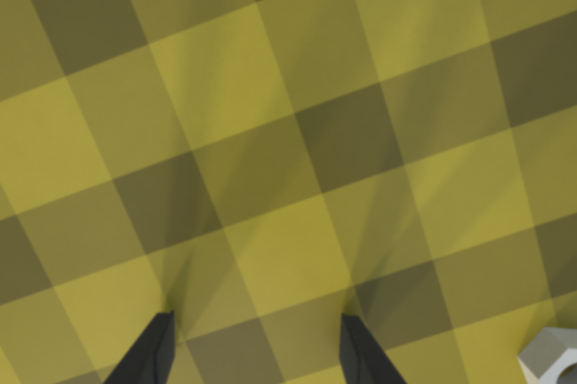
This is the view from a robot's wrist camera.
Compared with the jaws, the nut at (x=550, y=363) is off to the right.
